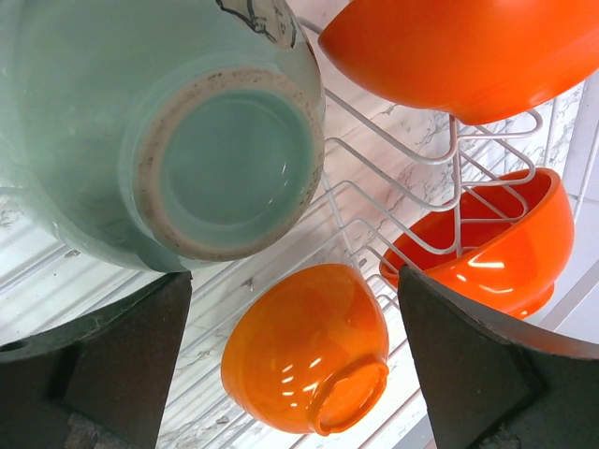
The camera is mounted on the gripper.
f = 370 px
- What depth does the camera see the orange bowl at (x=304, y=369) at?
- 0.194 m
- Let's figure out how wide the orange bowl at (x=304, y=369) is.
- 0.101 m
